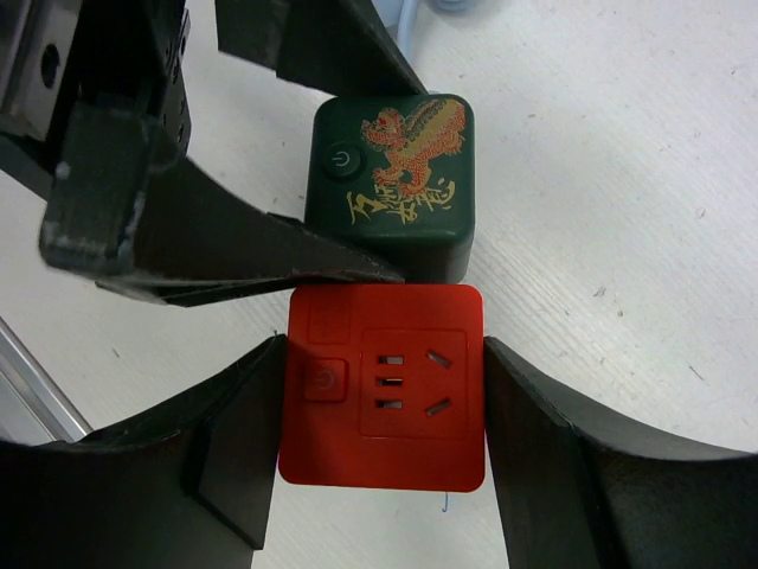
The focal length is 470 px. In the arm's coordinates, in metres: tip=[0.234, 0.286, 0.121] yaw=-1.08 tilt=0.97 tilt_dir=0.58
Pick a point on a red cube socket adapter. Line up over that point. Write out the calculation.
Red cube socket adapter: pixel (385, 384)
Going straight down, the gripper lands at: (384, 347)
Gap right in the image ≈ 0.003 m
Gap up in the image ≈ -0.009 m
Image right, in the arm's axes = (cos(yaw), sin(yaw)) = (cos(-1.08), sin(-1.08)) = (0.471, -0.882)
Image up, in the arm's axes = (-sin(yaw), cos(yaw)) = (0.882, 0.471)
Move = gap right * image right + gap up * image up = 0.003 * (0.471, -0.882) + (-0.009) * (0.882, 0.471) = (-0.007, -0.007) m
New position = tip + move = (0.234, 0.286) + (-0.007, -0.007) = (0.227, 0.279) m
Distance to move = sqrt((-0.007)^2 + (-0.007)^2) = 0.010 m
Lined up before the move (within 0.02 m)? 0.010 < 0.02, so yes
